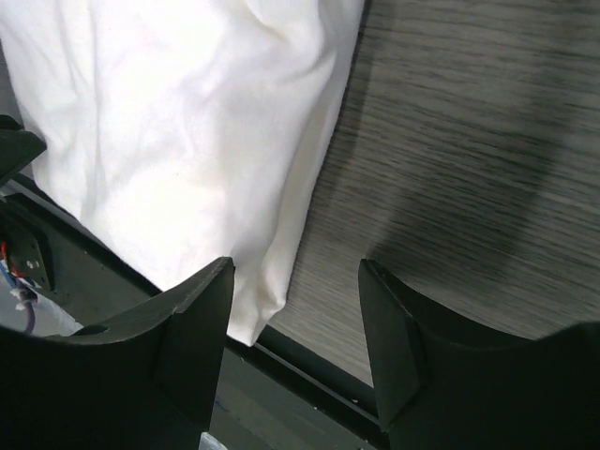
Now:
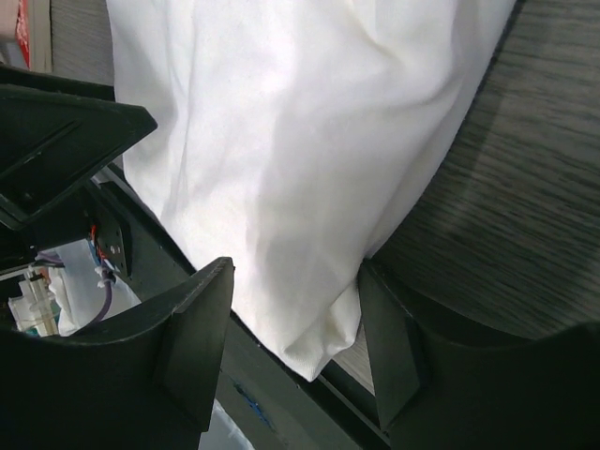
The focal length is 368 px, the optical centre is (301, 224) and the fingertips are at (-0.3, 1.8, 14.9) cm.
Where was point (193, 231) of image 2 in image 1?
[117, 222]
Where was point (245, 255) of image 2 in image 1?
[173, 236]
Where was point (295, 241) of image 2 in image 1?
[218, 212]
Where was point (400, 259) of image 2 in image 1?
[315, 218]
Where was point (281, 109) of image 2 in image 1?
[188, 91]
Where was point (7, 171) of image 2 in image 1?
out of view
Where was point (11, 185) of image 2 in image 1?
out of view
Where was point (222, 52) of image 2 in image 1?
[124, 42]
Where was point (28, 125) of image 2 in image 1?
out of view
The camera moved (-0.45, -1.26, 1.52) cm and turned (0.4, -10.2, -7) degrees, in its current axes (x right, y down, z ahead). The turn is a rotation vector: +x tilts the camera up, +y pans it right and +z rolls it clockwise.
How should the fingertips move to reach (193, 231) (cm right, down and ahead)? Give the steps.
In image 1: (117, 222)
Lens distortion: small
With the camera's turn undone = (117, 222) rotated by (-0.4, 10.2, 7) degrees = (194, 208)
Disparity in y = 208 − 231 = -23 px
Pixels from centre = 208 − 224 = -16 px
Depth = (focal length × move down − pixels from centre × move ahead) / disparity = (368 × (-1.26) − (-16) × 1.52) / (-23) = (-463.68 − (-24.32)) / (-23) = -439.36 / (-23) = 19.1 cm
Right of the camera = (x − centre x) × depth / focal length = (193 − 301) × 19.1 / 368 = -5.6 cm
Down from the camera = (y − centre y) × depth / focal length = (231 − 224) × 19.1 / 368 = 0.4 cm
Offset = (right, down, depth) − fingertips = (-5.6, 0.4, 19.1) − (-0.3, 1.8, 14.9) = (-5.3, -1.4, 4.2) cm
Between the fingers? no
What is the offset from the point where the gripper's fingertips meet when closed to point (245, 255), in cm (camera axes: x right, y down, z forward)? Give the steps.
In image 1: (173, 236)
Lens distortion: small
With the camera's turn undone = (173, 236) rotated by (-0.4, 10.2, 7) degrees = (242, 227)
Disparity in y = 227 − 255 = -28 px
Pixels from centre = 227 − 224 = 3 px
Depth = (focal length × move down − pixels from centre × move ahead) / disparity = (368 × (-1.26) − 3 × 1.52) / (-28) = (-463.68 − 4.56) / (-28) = -468.24 / (-28) = 16.7 cm
Right of the camera = (x − centre x) × depth / focal length = (245 − 301) × 16.7 / 368 = -2.5 cm
Down from the camera = (y − centre y) × depth / focal length = (255 − 224) × 16.7 / 368 = 1.4 cm
Offset = (right, down, depth) − fingertips = (-2.5, 1.4, 16.7) − (-0.3, 1.8, 14.9) = (-2.2, -0.4, 1.8) cm
Between the fingers? maybe
